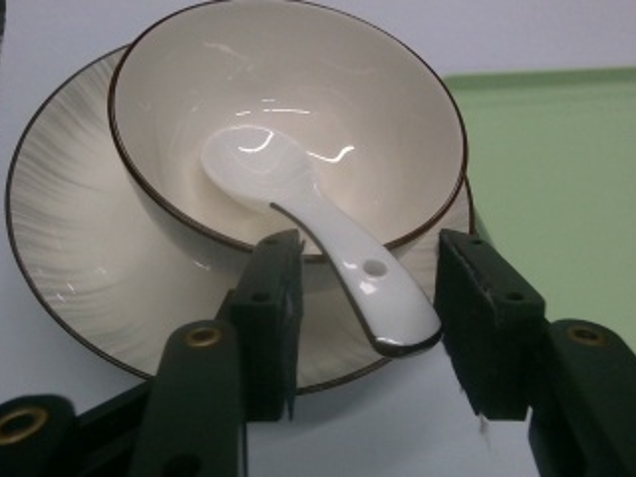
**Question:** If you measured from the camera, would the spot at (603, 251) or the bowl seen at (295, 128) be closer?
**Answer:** The bowl seen at (295, 128)

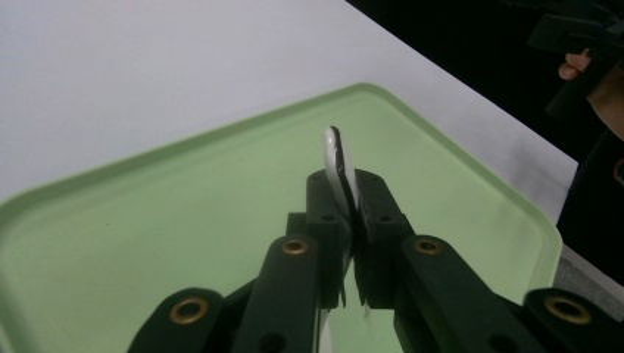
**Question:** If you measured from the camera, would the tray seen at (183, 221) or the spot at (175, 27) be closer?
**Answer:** The tray seen at (183, 221)

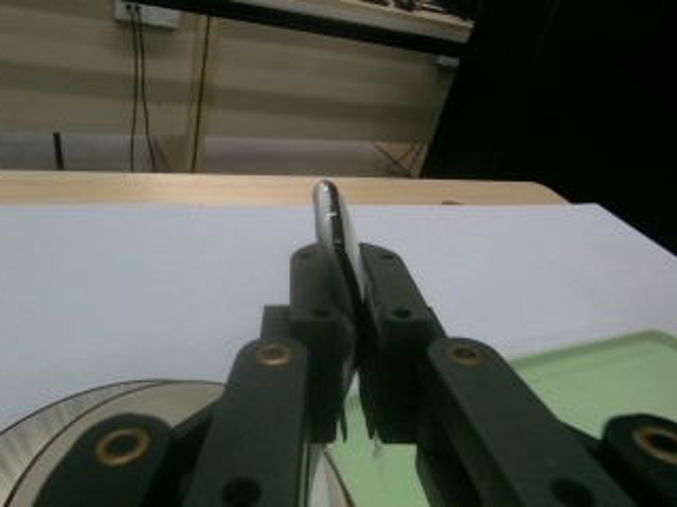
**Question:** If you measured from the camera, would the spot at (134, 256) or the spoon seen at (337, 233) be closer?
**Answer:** The spoon seen at (337, 233)

